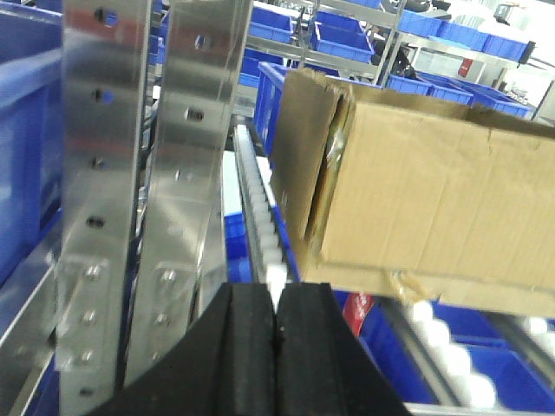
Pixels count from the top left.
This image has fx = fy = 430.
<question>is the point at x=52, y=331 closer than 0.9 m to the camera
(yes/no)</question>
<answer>yes</answer>
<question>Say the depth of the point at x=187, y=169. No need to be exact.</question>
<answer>about 0.32 m</answer>
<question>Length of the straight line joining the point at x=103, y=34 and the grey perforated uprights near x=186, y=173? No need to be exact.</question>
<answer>about 0.11 m</answer>
